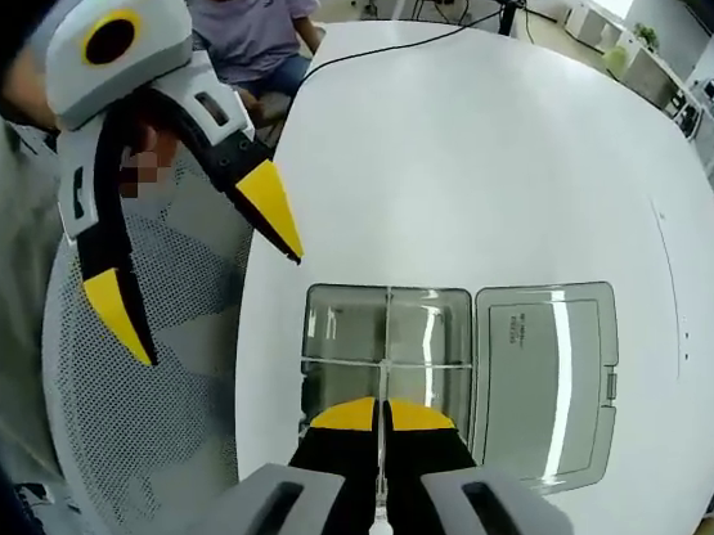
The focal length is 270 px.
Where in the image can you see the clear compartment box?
[386,353]

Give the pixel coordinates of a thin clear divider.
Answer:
(382,385)

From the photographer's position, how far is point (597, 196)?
0.803ft

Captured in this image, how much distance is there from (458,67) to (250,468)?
61.4cm

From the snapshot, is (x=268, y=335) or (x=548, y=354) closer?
(x=548, y=354)

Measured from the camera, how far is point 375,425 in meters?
0.081

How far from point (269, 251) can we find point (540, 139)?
37.4 centimetres

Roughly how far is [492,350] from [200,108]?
0.770 ft

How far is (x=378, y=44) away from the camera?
15.01 inches

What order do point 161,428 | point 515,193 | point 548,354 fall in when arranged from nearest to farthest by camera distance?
point 548,354
point 161,428
point 515,193

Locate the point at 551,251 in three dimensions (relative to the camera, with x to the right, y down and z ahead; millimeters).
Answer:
(201, -19, 229)

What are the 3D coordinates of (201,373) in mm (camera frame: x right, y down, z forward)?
(-159, 105, 226)

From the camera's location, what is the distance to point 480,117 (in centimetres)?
29.6

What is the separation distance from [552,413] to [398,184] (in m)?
0.254

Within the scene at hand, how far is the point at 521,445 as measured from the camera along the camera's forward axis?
5.53 inches

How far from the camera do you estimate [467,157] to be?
0.274 meters

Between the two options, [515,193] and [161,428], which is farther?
[515,193]

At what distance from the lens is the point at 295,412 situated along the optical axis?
207 millimetres

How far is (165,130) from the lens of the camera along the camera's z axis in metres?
0.107

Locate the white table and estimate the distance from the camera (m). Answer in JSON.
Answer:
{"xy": [479, 158], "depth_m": 0.273}
